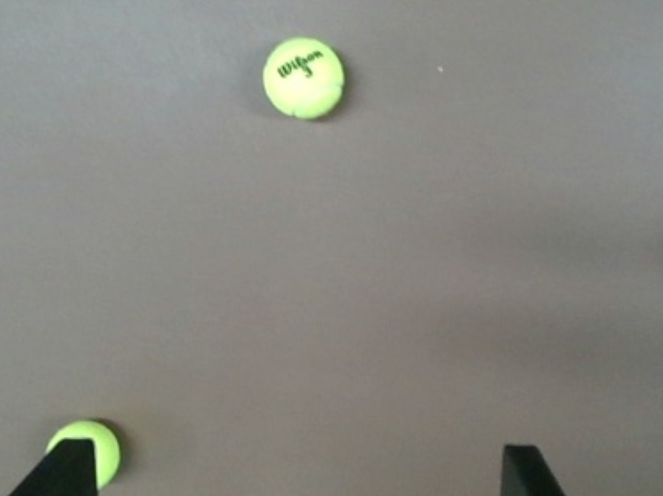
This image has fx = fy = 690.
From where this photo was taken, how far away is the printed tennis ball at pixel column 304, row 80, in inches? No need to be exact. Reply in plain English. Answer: Looking through the camera, the printed tennis ball at pixel column 304, row 80 is about 23 inches away.
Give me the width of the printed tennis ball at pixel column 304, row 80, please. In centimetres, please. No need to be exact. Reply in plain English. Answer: A grasp on the printed tennis ball at pixel column 304, row 80 requires a jaw opening of about 7 centimetres.
